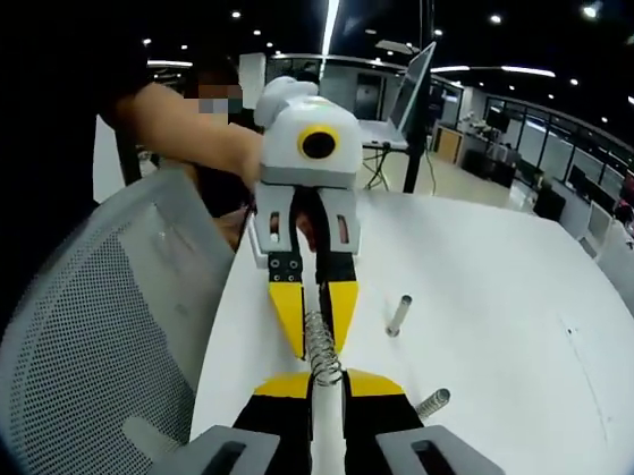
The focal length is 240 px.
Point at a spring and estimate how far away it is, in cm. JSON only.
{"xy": [324, 362], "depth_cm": 12.8}
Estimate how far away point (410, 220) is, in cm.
48.6
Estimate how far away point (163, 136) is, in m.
0.22
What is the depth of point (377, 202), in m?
0.54
